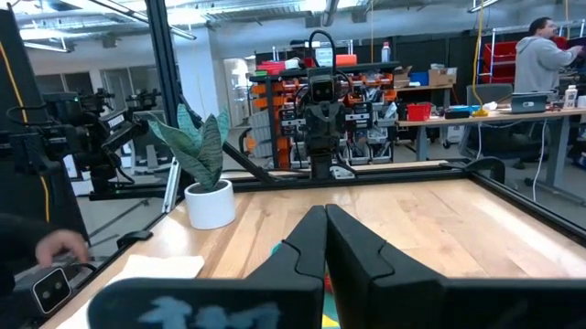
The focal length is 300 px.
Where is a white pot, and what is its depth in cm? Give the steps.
Pixel: (211, 206)
Edge pixels: (187, 208), (234, 202)
Span in the image = √((234 - 187)² + (208 - 202)²) = 47 px
True span ≈ 9.1 cm
Distance from the camera = focal length · true span / span in the image = 300 · 9.1 / 47 = 58.1 cm
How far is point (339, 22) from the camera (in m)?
4.64
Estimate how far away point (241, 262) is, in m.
0.45
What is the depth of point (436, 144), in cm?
401.0
